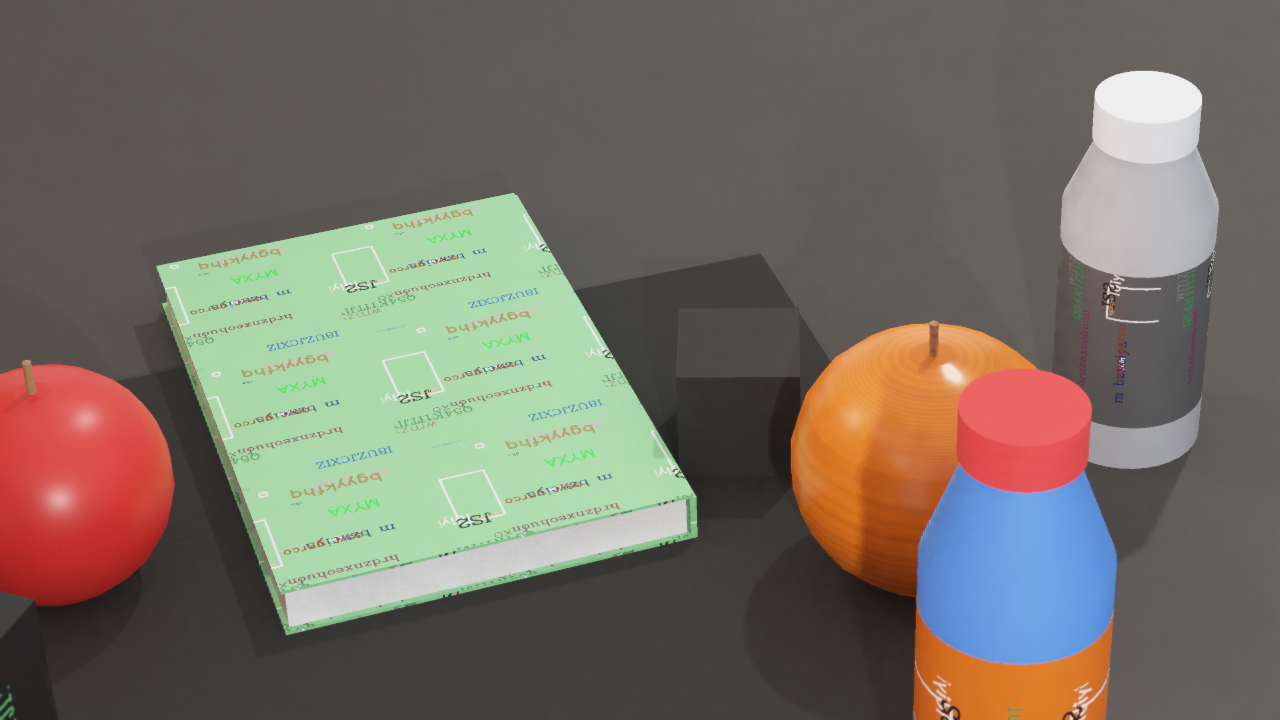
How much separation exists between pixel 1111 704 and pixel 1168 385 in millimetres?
114

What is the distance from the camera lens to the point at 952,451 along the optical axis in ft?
2.55

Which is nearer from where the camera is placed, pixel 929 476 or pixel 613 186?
pixel 929 476

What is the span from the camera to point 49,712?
0.59 meters

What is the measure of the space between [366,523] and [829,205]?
9.49 inches

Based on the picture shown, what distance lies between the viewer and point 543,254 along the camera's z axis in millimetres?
948

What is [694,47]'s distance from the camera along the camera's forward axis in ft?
3.60

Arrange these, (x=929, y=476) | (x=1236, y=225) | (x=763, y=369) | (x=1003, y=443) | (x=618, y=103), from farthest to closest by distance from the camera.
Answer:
(x=618, y=103)
(x=1236, y=225)
(x=763, y=369)
(x=929, y=476)
(x=1003, y=443)

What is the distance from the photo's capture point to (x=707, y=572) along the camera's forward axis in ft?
2.74

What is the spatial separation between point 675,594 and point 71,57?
1.317ft

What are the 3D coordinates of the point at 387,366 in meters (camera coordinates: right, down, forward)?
(-0.078, 0.002, 0.898)

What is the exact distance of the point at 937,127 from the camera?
104.1 centimetres

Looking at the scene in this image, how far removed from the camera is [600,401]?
2.884 ft

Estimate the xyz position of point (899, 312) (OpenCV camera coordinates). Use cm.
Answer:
(8.4, -1.5, 94.5)

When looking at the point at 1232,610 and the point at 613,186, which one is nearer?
the point at 1232,610

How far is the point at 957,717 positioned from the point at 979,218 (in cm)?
33.3

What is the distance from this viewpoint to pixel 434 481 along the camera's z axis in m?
0.85
